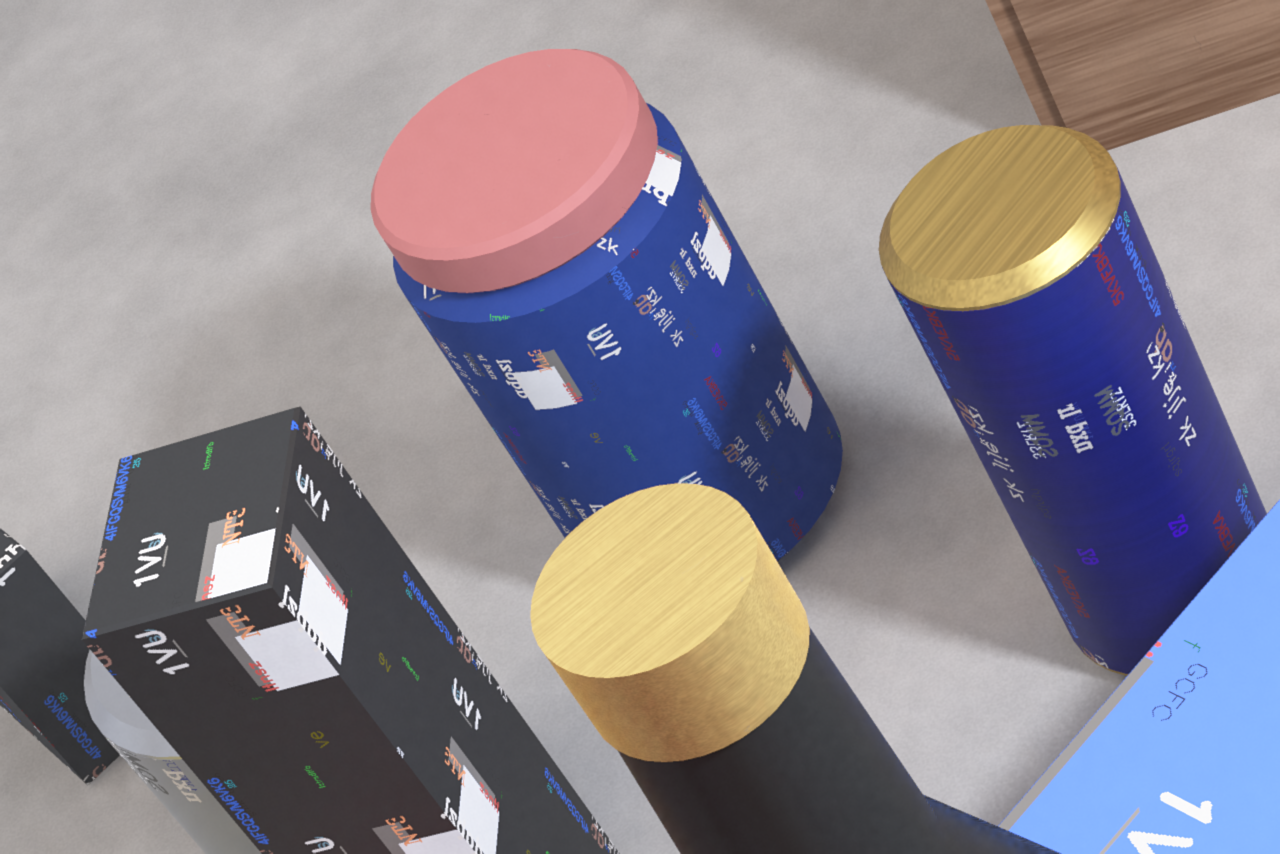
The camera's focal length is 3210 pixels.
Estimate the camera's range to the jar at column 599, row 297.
74.3 centimeters
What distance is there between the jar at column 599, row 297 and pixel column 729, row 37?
25.3 centimeters
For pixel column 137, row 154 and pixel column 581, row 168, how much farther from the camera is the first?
33.3 centimeters
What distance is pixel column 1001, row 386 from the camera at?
67.1 centimeters
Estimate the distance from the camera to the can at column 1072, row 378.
66.8 centimeters
